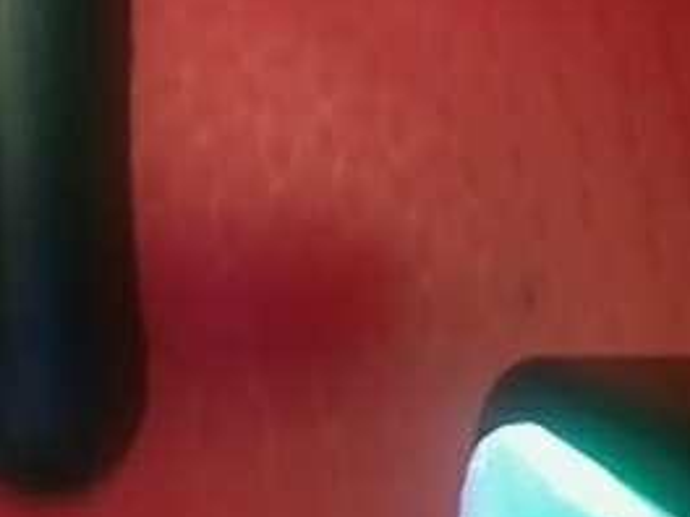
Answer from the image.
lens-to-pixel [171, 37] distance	109 mm
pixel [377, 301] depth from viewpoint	121 mm
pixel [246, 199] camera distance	115 mm
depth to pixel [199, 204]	113 mm
